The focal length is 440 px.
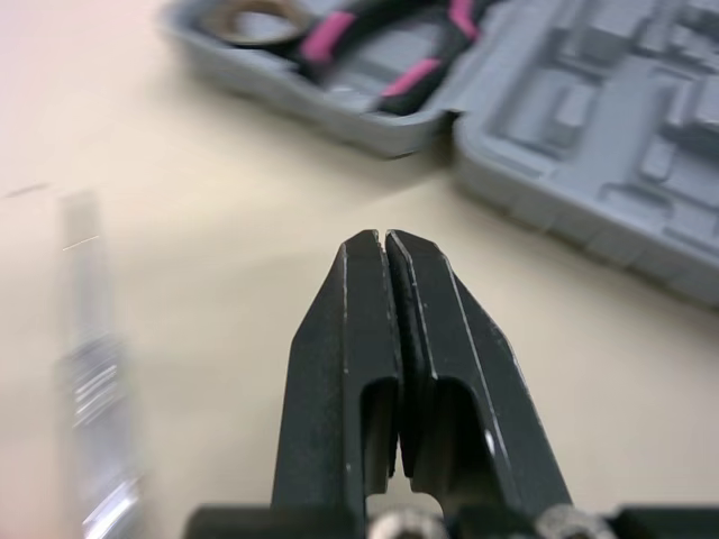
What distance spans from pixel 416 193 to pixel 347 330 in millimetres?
98

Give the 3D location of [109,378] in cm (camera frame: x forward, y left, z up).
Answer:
(12.1, 6.9, -3.1)

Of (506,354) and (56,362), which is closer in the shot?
(506,354)

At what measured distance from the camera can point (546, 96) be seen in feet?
0.529

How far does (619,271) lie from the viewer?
0.449ft

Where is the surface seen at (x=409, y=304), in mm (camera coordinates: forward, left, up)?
(68, -8, -6)

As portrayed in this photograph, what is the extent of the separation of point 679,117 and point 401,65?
10.0 cm

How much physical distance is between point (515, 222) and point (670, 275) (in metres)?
0.047

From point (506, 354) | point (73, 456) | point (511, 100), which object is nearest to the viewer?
point (506, 354)

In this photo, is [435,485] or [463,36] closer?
[435,485]

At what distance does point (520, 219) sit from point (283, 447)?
116 mm

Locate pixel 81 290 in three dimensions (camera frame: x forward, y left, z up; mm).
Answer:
(138, 87, -7)

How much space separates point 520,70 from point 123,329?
162 millimetres

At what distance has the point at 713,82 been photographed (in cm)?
15.7

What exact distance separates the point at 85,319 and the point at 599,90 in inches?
7.80

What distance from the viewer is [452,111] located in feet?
0.497

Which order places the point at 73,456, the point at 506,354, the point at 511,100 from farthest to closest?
the point at 511,100 > the point at 73,456 > the point at 506,354

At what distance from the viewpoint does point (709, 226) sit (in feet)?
0.427

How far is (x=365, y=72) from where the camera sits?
0.163 meters

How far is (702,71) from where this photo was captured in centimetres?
17.3

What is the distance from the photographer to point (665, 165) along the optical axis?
0.146 m

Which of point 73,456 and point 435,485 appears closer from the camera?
point 435,485

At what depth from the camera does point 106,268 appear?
0.142 m
